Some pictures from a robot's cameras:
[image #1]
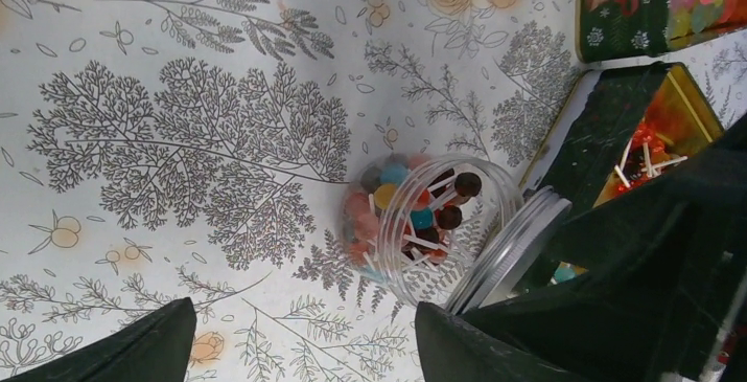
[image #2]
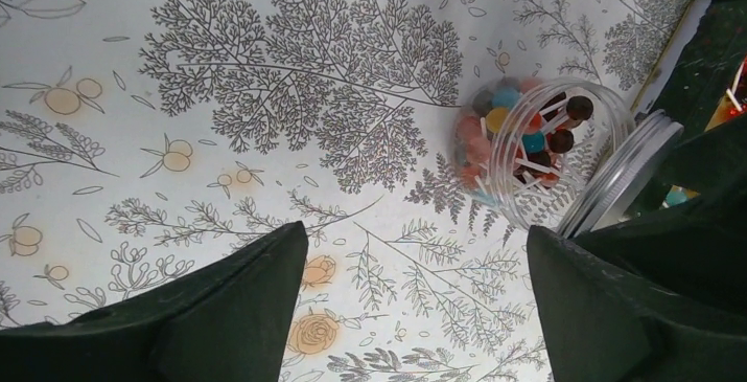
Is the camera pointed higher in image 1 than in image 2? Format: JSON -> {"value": "yes"}
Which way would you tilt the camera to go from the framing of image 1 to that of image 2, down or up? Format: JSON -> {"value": "down"}
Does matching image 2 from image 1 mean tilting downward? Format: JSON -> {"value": "yes"}
